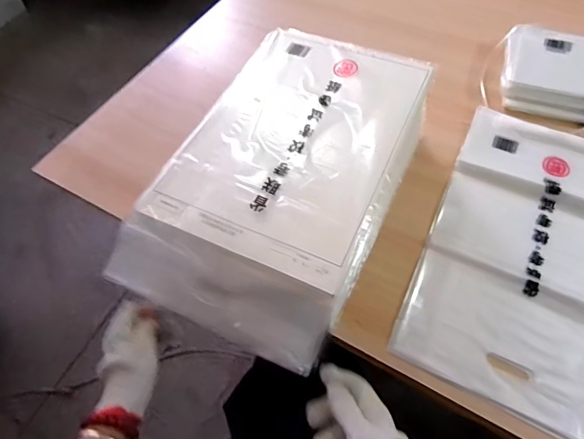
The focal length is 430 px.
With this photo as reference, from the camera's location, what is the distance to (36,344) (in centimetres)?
165.2

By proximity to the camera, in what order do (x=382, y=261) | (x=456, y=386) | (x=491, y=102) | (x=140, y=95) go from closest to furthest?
1. (x=456, y=386)
2. (x=382, y=261)
3. (x=491, y=102)
4. (x=140, y=95)

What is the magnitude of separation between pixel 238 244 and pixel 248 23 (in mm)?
746

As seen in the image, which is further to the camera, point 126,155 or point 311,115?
point 126,155

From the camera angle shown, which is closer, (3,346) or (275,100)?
(275,100)

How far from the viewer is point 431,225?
665 mm

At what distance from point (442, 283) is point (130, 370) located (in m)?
0.41

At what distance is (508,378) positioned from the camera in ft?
1.80

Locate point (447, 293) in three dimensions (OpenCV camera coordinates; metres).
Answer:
(0.220, 0.102, 0.608)

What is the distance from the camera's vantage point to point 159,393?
1371mm

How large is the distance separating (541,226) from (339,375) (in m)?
0.39

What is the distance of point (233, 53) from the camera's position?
3.324ft

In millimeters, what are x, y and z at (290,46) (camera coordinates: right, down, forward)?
(-2, -276, 656)

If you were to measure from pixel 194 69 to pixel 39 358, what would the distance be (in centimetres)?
125.2

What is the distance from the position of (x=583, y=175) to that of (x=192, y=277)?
2.067 feet

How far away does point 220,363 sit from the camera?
4.608ft

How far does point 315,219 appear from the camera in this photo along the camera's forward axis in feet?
1.65

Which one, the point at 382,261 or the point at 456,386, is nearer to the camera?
the point at 456,386

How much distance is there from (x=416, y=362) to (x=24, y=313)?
1.55m

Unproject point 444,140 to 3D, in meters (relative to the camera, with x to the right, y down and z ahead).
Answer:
(0.273, -0.143, 0.741)

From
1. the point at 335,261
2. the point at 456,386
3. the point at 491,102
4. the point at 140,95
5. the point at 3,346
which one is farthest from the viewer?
the point at 3,346

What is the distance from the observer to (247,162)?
0.55 meters

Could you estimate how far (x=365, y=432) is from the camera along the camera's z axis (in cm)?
45.0
